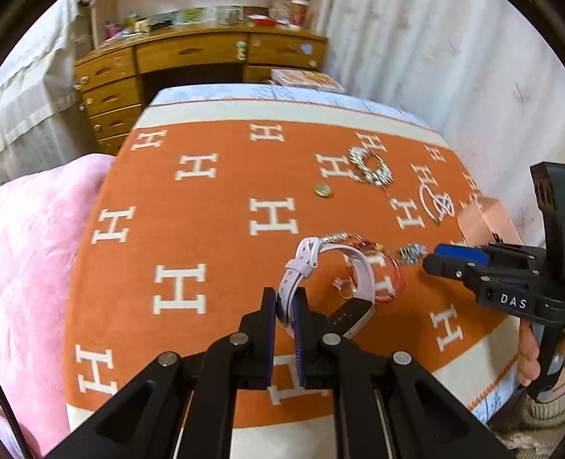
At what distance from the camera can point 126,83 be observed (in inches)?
27.46

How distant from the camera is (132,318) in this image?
0.152 metres

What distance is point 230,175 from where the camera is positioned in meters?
0.252

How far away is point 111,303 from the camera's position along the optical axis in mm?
153

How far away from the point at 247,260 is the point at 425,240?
21.6cm

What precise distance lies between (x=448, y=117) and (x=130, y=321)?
2.411 feet

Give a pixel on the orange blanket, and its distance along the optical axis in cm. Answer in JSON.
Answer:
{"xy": [214, 245], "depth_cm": 20.2}

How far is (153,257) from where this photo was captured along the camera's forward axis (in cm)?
18.5

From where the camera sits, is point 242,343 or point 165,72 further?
point 165,72

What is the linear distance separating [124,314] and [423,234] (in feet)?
1.097

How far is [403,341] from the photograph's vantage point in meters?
0.174

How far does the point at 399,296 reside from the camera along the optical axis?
19.9 cm

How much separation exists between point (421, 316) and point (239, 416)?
19.2cm

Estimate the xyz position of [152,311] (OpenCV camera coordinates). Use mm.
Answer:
(-108, 67, 159)

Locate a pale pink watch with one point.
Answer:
(359, 279)

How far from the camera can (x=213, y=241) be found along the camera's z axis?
8.02 inches

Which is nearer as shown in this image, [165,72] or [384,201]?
[384,201]

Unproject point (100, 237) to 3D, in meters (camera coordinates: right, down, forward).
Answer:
(-0.190, 0.007, 0.183)

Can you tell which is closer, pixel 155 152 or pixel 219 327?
pixel 219 327
